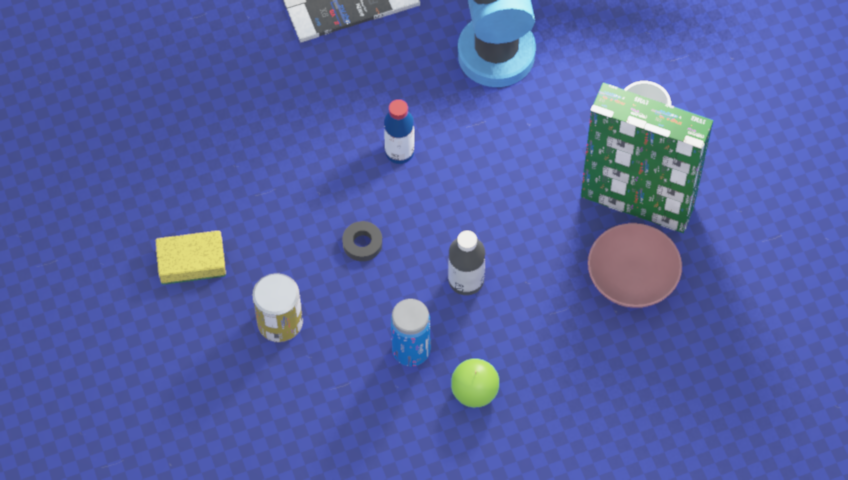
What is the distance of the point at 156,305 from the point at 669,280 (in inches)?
33.42

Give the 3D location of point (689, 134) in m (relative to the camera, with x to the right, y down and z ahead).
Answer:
(0.417, -0.166, 3.306)

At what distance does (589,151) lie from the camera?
3.44m

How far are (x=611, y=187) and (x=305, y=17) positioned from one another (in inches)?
25.56

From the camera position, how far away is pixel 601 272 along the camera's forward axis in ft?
11.47

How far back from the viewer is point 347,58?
3.71 metres

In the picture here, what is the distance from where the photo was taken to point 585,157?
345.9cm

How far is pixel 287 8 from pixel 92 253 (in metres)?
0.58

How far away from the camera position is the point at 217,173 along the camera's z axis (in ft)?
11.82

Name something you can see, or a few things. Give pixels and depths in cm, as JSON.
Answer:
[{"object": "bowl", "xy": [634, 265], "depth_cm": 351.2}, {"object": "bottle", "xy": [466, 264], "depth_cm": 340.1}]

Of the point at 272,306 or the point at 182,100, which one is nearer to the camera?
the point at 272,306

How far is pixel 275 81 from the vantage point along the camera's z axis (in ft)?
12.11

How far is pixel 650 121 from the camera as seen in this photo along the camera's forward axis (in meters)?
3.32

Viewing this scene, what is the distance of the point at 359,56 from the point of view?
3.71 m

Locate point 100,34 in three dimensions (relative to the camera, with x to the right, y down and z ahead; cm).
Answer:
(-57.4, -36.5, 373.9)

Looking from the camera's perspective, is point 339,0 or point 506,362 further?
point 339,0

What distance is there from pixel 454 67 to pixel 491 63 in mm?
74
